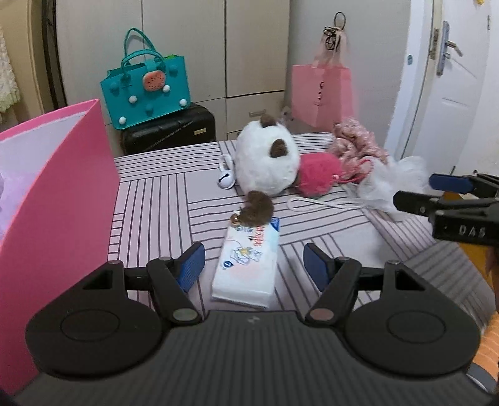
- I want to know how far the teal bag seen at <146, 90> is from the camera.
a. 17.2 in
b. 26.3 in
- b
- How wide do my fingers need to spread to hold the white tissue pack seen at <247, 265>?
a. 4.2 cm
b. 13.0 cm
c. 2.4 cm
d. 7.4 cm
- a
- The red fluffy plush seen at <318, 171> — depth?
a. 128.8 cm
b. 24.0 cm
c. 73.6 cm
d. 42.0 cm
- b
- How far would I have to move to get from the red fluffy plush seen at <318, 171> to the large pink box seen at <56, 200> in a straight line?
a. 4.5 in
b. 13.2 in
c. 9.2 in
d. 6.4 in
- c
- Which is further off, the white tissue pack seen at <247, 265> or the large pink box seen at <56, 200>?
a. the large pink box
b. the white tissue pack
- b
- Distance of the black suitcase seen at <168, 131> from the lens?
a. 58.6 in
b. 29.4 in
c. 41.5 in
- b
